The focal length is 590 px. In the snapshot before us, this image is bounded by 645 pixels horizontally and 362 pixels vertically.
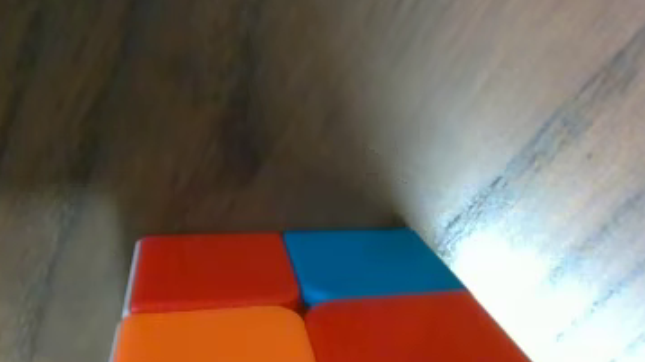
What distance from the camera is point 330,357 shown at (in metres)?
0.069

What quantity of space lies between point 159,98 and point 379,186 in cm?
4.1

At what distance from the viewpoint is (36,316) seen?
3.90 inches

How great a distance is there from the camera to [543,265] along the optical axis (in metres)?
0.117

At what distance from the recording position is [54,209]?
9.4 centimetres

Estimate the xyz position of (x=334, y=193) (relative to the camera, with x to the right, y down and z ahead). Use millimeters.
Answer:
(2, 2, 104)

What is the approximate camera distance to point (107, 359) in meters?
0.105

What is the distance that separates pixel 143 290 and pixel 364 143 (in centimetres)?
4.5

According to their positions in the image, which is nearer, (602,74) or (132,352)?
(132,352)

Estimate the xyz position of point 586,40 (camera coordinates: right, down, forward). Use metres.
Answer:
(0.043, -0.023, 0.104)

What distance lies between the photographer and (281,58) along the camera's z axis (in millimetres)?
94

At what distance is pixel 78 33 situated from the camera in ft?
0.283

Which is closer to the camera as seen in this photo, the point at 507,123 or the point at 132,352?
the point at 132,352

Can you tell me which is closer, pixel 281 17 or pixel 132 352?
pixel 132 352

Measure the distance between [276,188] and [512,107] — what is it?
4.2 centimetres

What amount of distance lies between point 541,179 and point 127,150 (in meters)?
0.073

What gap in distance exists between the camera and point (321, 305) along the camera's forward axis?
0.262 feet

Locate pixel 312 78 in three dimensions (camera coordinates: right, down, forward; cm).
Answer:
(-0.2, -1.6, 9.6)

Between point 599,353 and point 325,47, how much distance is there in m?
0.086

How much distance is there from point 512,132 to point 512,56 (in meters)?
0.013

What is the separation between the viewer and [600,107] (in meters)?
0.109
